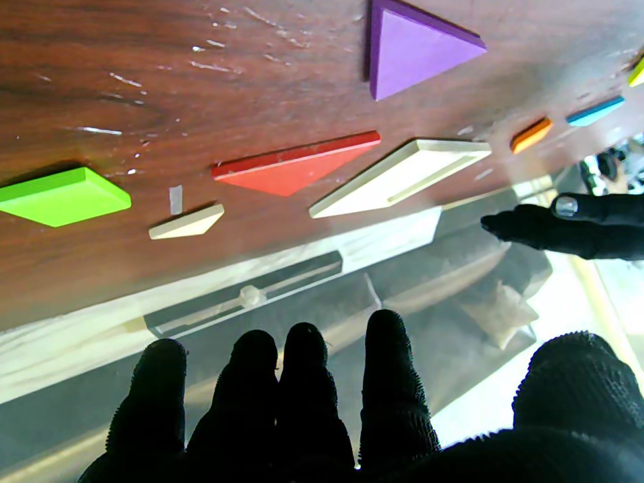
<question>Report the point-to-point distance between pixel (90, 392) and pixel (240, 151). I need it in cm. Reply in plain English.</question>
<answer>~50 cm</answer>
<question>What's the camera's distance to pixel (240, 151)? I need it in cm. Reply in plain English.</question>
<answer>Roughly 24 cm.</answer>
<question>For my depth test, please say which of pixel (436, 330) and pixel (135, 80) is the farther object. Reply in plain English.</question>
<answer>That would be pixel (436, 330).</answer>
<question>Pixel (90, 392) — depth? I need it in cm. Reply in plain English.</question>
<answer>It's roughly 52 cm from the lens.</answer>
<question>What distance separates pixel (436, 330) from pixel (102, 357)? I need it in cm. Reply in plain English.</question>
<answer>Estimated: 64 cm.</answer>
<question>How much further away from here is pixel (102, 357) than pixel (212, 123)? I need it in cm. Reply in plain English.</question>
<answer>About 35 cm further away.</answer>
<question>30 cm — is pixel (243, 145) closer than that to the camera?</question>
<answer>yes</answer>
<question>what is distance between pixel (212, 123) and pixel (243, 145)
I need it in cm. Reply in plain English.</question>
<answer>That's roughly 4 cm.</answer>
